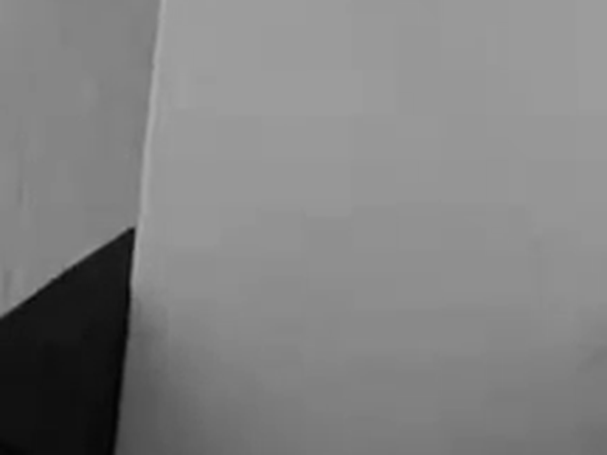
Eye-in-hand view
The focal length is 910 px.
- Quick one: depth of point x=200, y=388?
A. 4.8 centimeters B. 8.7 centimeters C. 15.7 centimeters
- B
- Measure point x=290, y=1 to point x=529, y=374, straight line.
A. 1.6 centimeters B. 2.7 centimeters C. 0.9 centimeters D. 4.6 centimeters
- D
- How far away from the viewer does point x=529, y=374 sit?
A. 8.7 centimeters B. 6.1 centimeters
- A
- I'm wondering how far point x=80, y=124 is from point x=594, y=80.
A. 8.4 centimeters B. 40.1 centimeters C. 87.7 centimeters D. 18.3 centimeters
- A
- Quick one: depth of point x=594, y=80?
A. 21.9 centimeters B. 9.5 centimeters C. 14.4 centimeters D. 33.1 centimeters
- B
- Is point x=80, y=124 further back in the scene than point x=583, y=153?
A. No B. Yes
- B
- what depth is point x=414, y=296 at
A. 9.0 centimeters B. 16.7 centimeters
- A
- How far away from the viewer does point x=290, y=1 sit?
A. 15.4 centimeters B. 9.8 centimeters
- B
